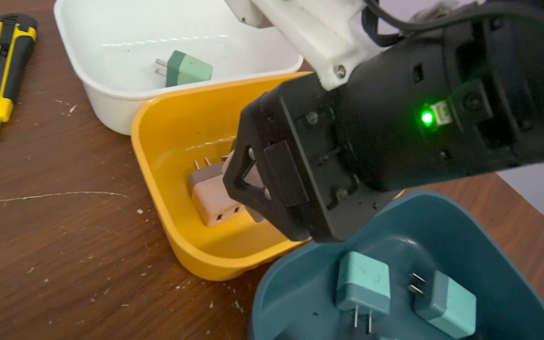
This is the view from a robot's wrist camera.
Can you tell me whether point (x=54, y=53) or point (x=366, y=133) is closer to the camera? Tell me briefly. -> point (x=366, y=133)
Are the camera and point (x=540, y=47) less than 20cm apart? -> yes
Need depth of point (x=91, y=6) from the camera. Tell me briefly. -> Around 33.5cm.
between point (x=294, y=274) and point (x=522, y=205) which is further from camera
Answer in a sentence. -> Point (x=522, y=205) is more distant.
Say the depth of point (x=222, y=29). Tell me briefly. -> Roughly 44.4cm from the viewpoint.
how far apart point (x=294, y=274) and point (x=91, y=6)
Answer in a sentence. -> That's roughly 33.3cm.
Distance from point (x=522, y=205) to point (x=222, y=29)? Answer in a sentence. -> I'd say 47.5cm.
